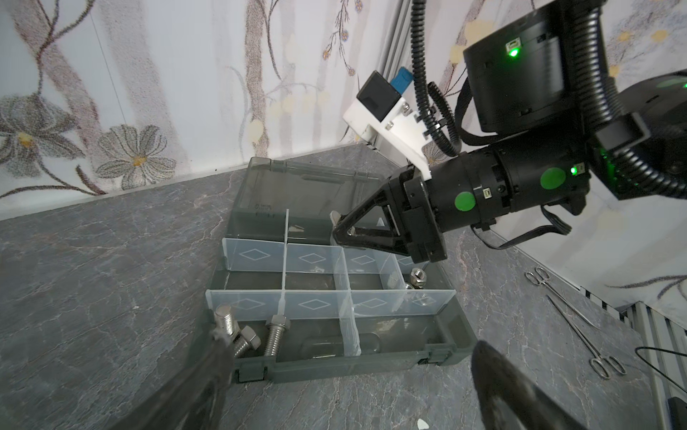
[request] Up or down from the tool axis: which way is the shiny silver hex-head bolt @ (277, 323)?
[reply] Go down.
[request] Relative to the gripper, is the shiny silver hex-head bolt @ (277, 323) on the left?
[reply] yep
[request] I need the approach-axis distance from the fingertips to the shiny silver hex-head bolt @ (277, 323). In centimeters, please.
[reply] 11.3 centimeters ahead.
